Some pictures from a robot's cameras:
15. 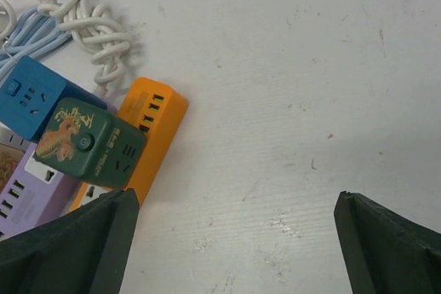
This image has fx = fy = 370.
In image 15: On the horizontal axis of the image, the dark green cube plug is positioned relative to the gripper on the left.
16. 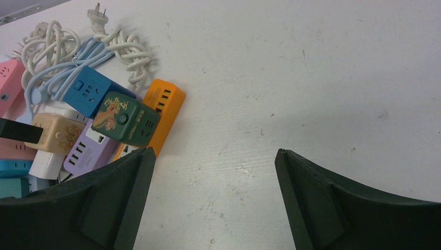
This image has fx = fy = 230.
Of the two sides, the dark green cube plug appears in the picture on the left.
